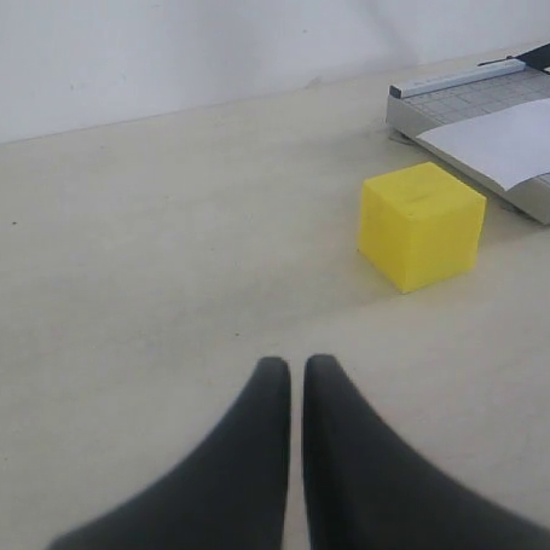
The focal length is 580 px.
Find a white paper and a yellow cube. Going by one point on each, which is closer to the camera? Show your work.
White paper: at (516, 144), depth: about 49.7 cm
Yellow cube: at (420, 216), depth: about 36.8 cm
Comparison: 36.8 < 49.7
Closer to the camera: yellow cube
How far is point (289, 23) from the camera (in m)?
0.657
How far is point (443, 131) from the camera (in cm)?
52.1
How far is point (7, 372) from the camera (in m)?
0.349
